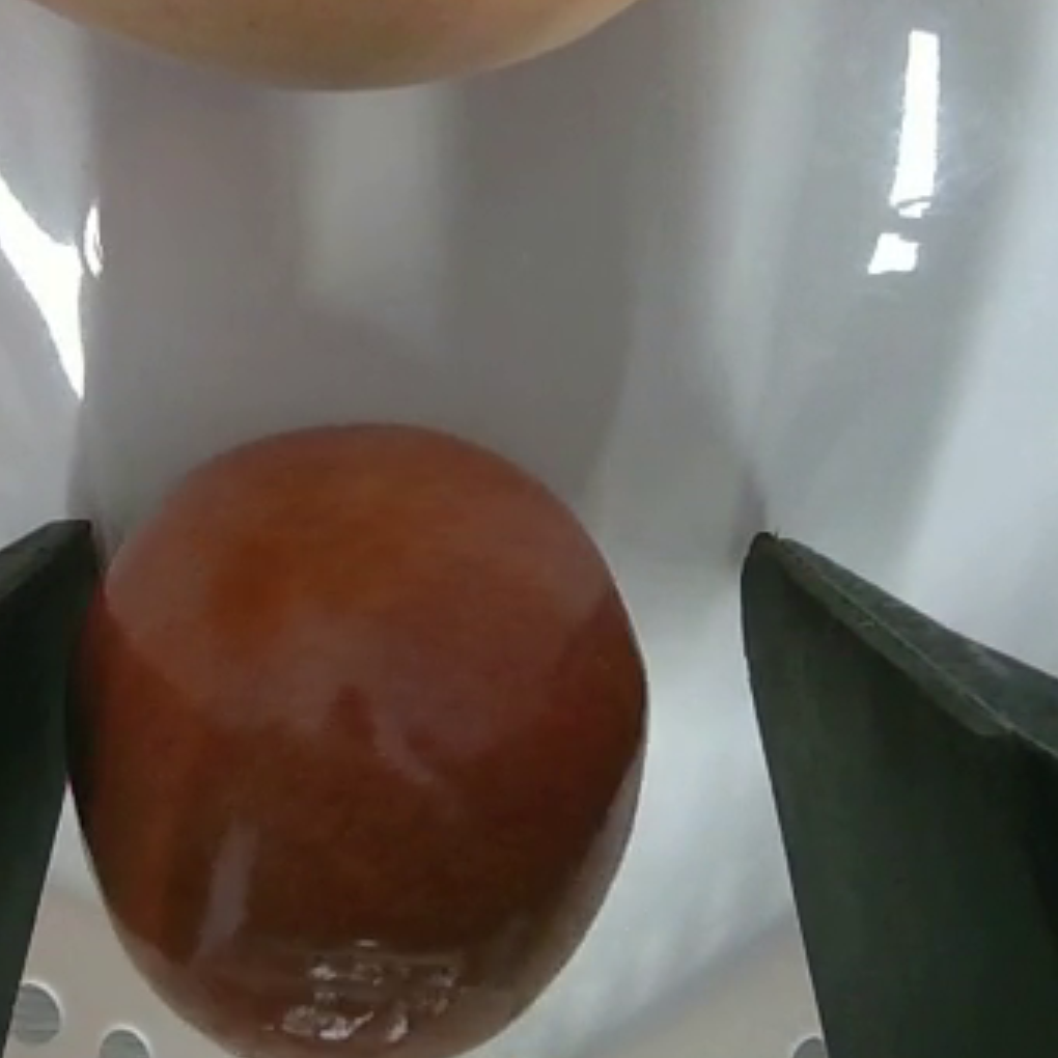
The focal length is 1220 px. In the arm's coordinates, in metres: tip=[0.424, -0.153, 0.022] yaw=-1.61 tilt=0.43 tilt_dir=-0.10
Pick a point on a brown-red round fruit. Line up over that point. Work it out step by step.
Brown-red round fruit: at (356, 732)
Going straight down, the gripper lands at: (418, 551)
Offset right in the image ≈ -0.006 m
Offset up in the image ≈ 0.011 m (as if seen from straight overhead; perspective puts the point's pixel below the landing spot)
Image right, in the arm's axes = (cos(yaw), sin(yaw)) = (cos(-1.61), sin(-1.61)) = (-0.039, -0.999)
Image up, in the arm's axes = (-sin(yaw), cos(yaw)) = (0.999, -0.039)
Move = offset right * image right + offset up * image up = -0.006 * (-0.039, -0.999) + 0.011 * (0.999, -0.039) = (0.011, 0.006) m
Target = tip + move = (0.424, -0.153) + (0.011, 0.006) = (0.435, -0.147) m
Length of the move = sqrt(0.011^2 + 0.006^2) = 0.013 m
Already lined up (within 0.02 m)? 0.013 < 0.02, so yes
